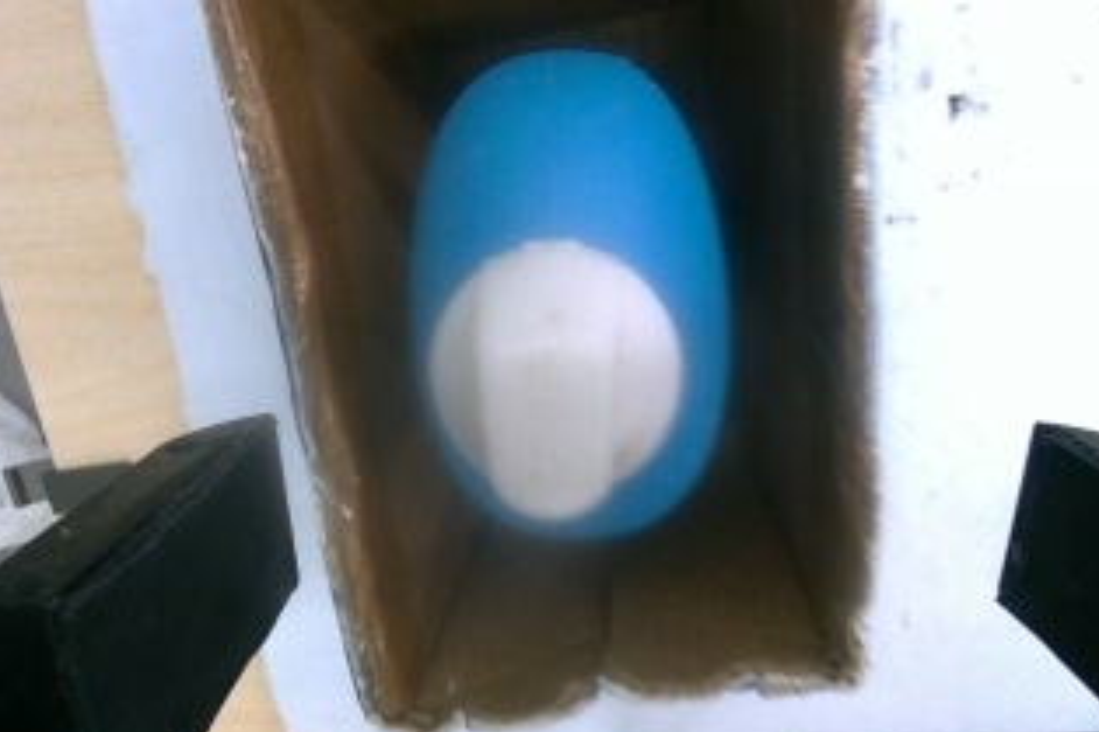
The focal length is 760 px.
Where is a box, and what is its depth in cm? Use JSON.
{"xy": [502, 621], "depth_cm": 17.3}
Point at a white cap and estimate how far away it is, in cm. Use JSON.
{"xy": [558, 358], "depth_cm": 9.3}
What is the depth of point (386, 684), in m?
0.149
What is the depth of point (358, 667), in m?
0.147
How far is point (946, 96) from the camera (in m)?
0.260
